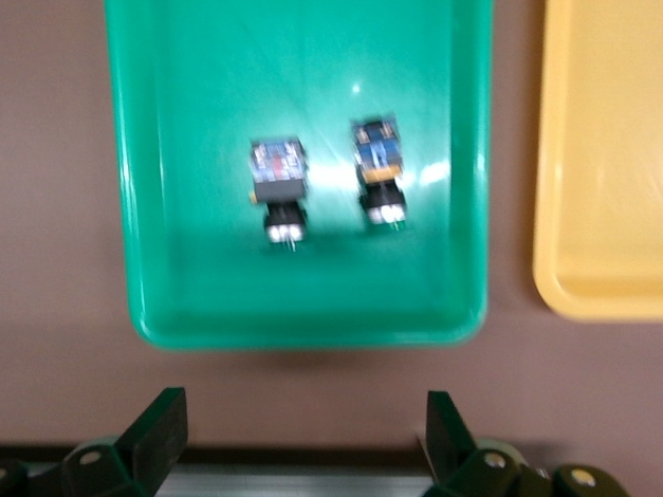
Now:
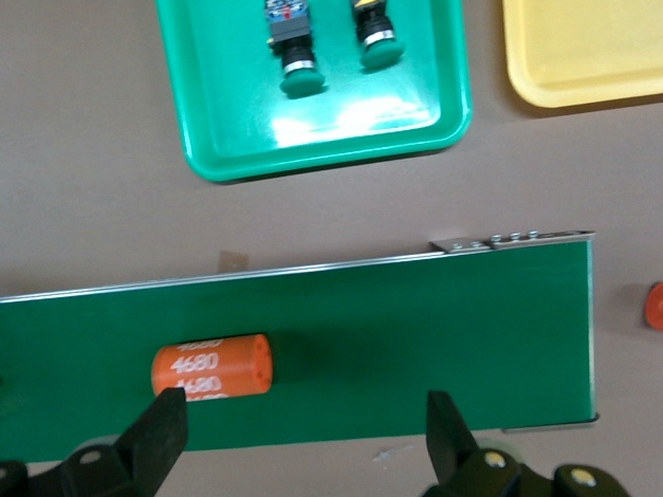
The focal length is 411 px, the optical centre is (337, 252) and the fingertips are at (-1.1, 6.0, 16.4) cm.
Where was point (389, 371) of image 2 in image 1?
out of view
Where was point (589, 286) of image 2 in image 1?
out of view
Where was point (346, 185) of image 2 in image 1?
[326, 369]
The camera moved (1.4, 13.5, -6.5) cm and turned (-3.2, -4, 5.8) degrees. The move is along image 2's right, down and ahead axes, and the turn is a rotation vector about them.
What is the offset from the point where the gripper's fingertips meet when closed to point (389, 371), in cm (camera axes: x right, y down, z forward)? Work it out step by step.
In image 1: out of view, so can't triangulate
Estimated depth ≈ 33.4 cm
Right of the camera = (x - centre x) · depth / focal length = (389 - 337) · 33.4 / 411 = 4.2 cm
Down from the camera = (y - centre y) · depth / focal length = (371 - 252) · 33.4 / 411 = 9.7 cm
From the fingertips = (right, down, depth) - fingertips = (4.2, 9.7, 33.4) - (-1.1, 6.0, 16.4) = (5.3, 3.7, 17.0) cm
Is that point where the fingertips would close? no
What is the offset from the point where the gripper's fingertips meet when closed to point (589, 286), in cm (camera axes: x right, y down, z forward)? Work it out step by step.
In image 1: out of view, so can't triangulate
Estimated depth ≈ 32.0 cm
Right of the camera ≈ 19.8 cm
Down from the camera ≈ 2.7 cm
From the fingertips = (right, down, depth) - fingertips = (19.8, 2.7, 32.0) - (-1.1, 6.0, 16.4) = (20.9, -3.3, 15.6) cm
Is that point where the fingertips would close? no
